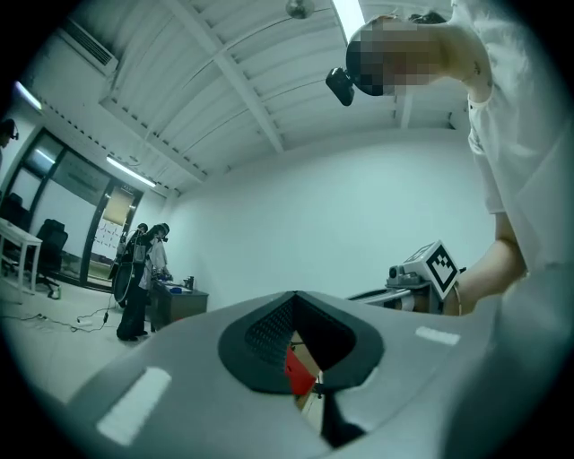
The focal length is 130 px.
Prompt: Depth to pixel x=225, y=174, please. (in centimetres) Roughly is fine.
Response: 222 cm

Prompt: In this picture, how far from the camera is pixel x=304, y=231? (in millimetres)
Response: 1278 mm

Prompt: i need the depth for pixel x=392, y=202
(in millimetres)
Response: 1050 mm

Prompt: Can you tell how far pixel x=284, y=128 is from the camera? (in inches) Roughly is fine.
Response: 64 in

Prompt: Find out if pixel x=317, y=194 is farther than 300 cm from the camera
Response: no

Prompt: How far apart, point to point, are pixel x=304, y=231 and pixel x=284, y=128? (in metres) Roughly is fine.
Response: 1.48 m

